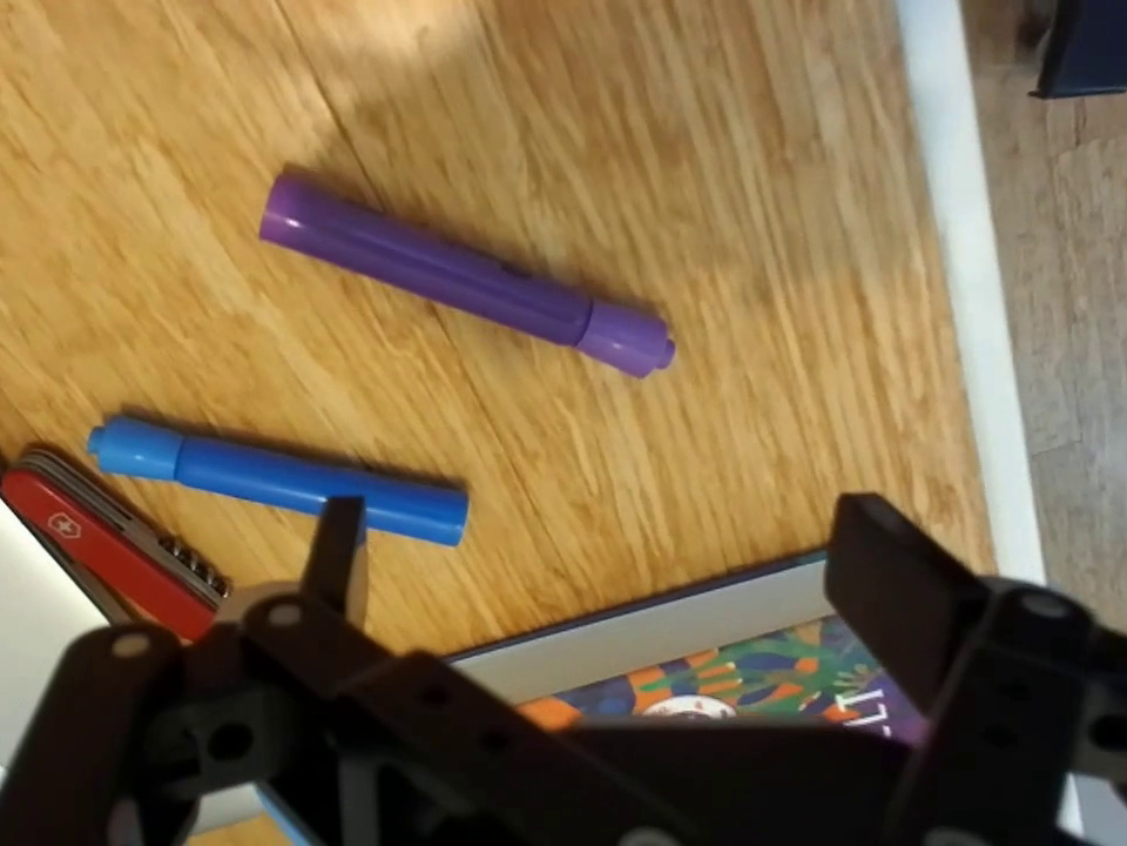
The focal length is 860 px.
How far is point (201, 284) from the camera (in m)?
0.261
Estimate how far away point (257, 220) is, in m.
0.251
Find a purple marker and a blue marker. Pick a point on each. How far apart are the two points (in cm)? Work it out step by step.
Purple marker: pixel (466, 276), depth ≈ 24.2 cm
Blue marker: pixel (278, 479), depth ≈ 27.7 cm
Offset in the image plane ≈ 8.4 cm
Depth offset = 27.7 - 24.2 = 3.5 cm
Distance = √(offset in the image plane² + depth offset²) = √(8.4² + 3.5²) = 9.1 cm
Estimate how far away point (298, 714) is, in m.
0.109
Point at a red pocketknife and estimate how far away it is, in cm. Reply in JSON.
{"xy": [108, 552], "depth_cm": 28.3}
